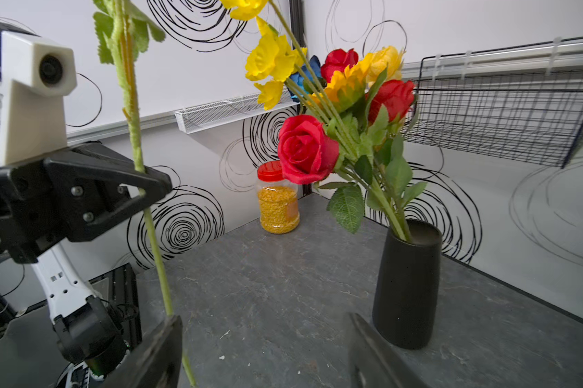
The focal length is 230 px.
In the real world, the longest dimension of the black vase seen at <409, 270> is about 8.2 inches.
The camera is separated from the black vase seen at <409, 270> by 13.5 inches.
